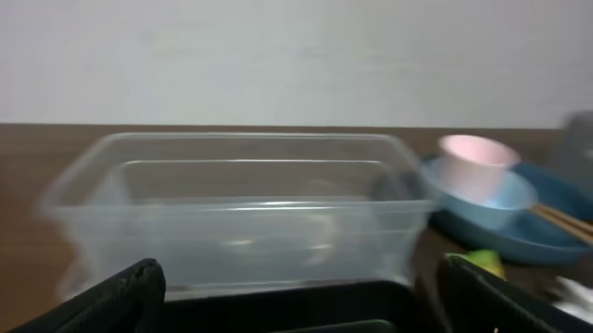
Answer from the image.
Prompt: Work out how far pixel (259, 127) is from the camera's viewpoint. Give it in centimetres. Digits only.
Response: 61.1

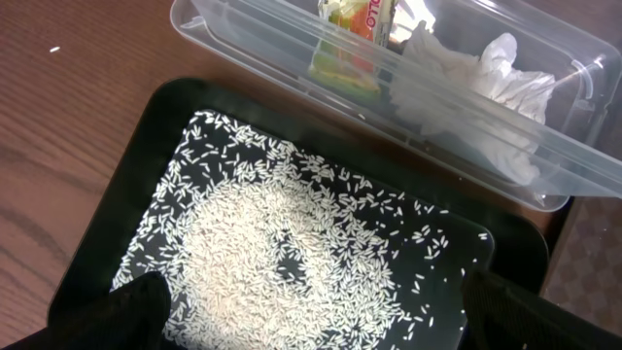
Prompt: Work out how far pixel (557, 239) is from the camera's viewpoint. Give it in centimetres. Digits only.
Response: 23.0

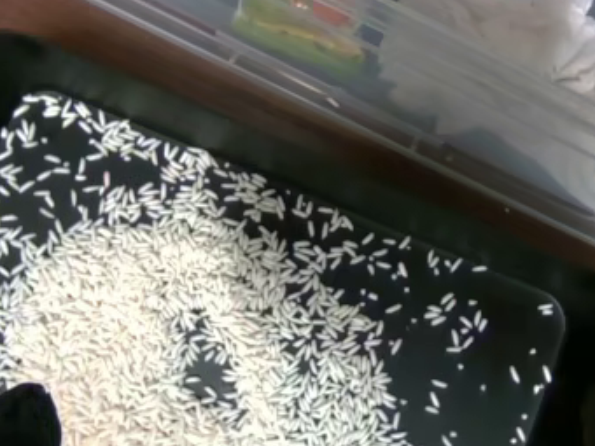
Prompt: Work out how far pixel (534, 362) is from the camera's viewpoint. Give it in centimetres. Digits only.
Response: 23.7

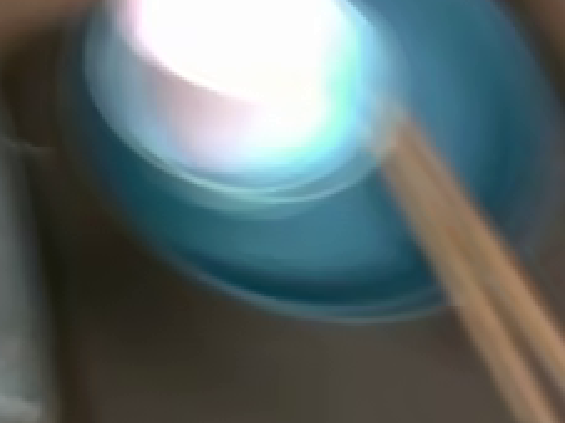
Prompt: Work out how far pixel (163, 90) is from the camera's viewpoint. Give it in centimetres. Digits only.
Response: 30.5

